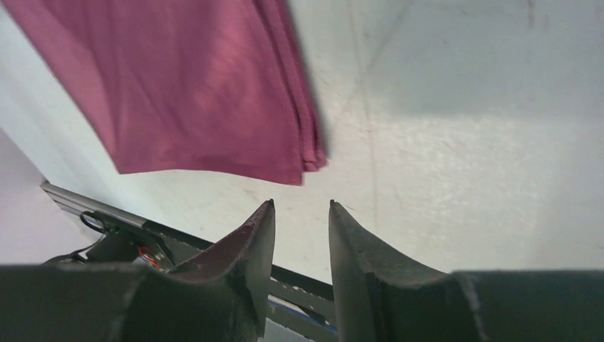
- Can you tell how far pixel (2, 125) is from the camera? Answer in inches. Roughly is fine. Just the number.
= 21
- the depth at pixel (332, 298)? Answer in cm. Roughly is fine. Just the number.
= 32
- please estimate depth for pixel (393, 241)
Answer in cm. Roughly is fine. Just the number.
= 22
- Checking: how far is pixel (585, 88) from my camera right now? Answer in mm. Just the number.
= 114
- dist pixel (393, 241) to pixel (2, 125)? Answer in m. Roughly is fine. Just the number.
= 0.67
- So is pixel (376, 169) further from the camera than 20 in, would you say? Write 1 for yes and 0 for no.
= 0
